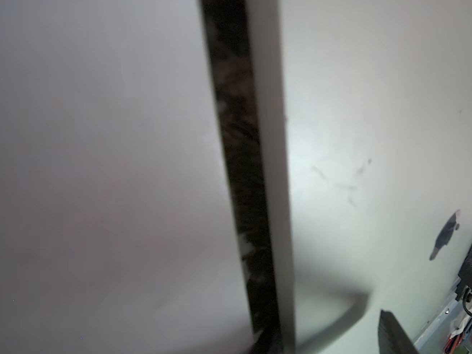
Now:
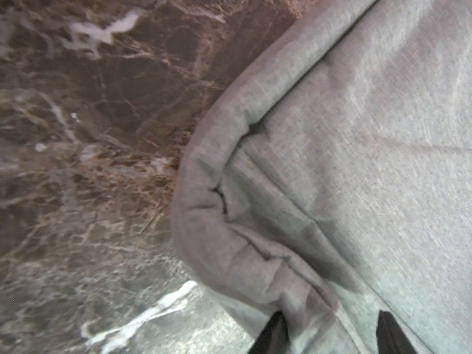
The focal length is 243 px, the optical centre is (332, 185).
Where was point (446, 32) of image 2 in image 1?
out of view
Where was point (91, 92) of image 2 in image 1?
out of view
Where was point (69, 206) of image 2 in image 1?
out of view
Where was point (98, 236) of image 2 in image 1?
out of view
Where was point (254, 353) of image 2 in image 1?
on the gripper
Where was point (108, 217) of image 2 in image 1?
out of view
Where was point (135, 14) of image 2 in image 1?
out of view
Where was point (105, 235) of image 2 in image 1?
out of view
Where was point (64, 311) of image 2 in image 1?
out of view
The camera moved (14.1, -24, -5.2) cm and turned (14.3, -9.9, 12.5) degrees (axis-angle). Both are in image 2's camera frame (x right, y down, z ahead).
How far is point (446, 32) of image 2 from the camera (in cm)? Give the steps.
In image 1: out of view, so can't triangulate
Depth: about 12.3 cm
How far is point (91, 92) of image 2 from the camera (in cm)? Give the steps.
In image 1: out of view, so can't triangulate
Depth: about 10.2 cm
